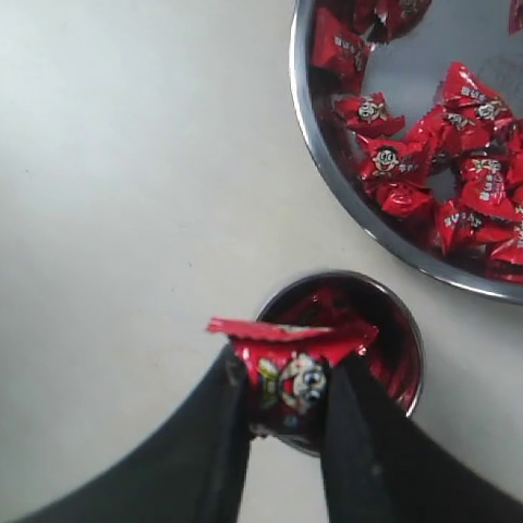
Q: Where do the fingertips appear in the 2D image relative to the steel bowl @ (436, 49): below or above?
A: below
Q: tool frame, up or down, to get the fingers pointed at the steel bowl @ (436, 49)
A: up
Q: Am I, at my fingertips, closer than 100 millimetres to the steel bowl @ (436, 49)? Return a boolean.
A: false
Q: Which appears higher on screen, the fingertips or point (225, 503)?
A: the fingertips
